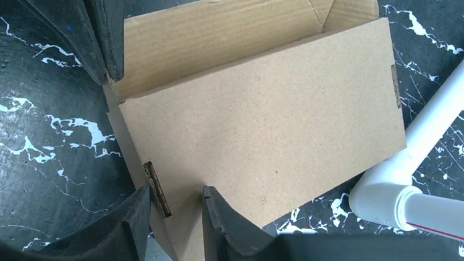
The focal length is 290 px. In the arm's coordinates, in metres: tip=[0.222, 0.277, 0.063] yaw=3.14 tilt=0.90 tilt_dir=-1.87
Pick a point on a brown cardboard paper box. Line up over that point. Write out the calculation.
Brown cardboard paper box: at (256, 112)
Where the gripper would land: (175, 193)
Gap right in the picture ≈ 0.044 m
Gap up in the picture ≈ 0.042 m
Picture right, in the arm's axes = (cos(yaw), sin(yaw)) = (cos(3.14), sin(3.14)) = (-1.000, 0.002)
Picture up, in the arm's axes = (-sin(yaw), cos(yaw)) = (-0.002, -1.000)
Move = gap right × picture right + gap up × picture up = 0.044 × (-1.000, 0.002) + 0.042 × (-0.002, -1.000) = (-0.044, -0.042) m
New position = tip + move = (0.222, 0.277) + (-0.044, -0.042) = (0.178, 0.235) m
Distance to move = √((-0.044)² + (-0.042)²) = 0.061 m
Lined up to begin with (within 0.02 m)? 0.061 ≥ 0.02, so no
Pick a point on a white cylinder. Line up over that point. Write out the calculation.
White cylinder: at (439, 215)
Where the gripper would land: (175, 193)
Gap right in the picture ≈ 0.168 m
Gap up in the picture ≈ -0.021 m
Picture right, in the arm's axes = (cos(yaw), sin(yaw)) = (cos(3.14), sin(3.14)) = (-1.000, 0.002)
Picture up, in the arm's axes = (-sin(yaw), cos(yaw)) = (-0.002, -1.000)
Move = gap right × picture right + gap up × picture up = 0.168 × (-1.000, 0.002) + (-0.021) × (-0.002, -1.000) = (-0.168, 0.021) m
New position = tip + move = (0.222, 0.277) + (-0.168, 0.021) = (0.054, 0.298) m
Distance to move = √((-0.168)² + 0.021²) = 0.169 m
Lined up to begin with (within 0.02 m)? 0.169 ≥ 0.02, so no
